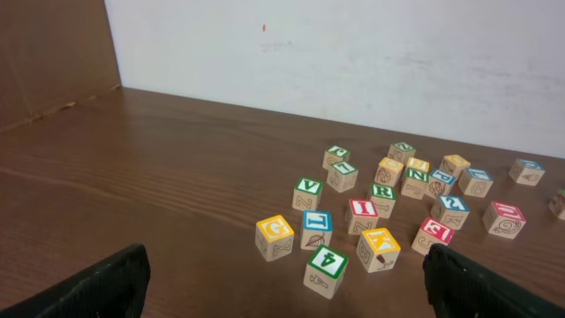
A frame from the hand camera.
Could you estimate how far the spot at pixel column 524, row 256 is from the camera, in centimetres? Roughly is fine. around 33 cm
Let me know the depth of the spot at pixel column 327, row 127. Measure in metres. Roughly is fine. around 0.58 m
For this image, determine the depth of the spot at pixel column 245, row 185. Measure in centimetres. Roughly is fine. around 40 cm
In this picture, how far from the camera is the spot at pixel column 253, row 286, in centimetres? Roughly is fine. around 27 cm
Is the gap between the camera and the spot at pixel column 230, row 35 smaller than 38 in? yes
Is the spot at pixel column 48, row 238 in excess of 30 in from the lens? no
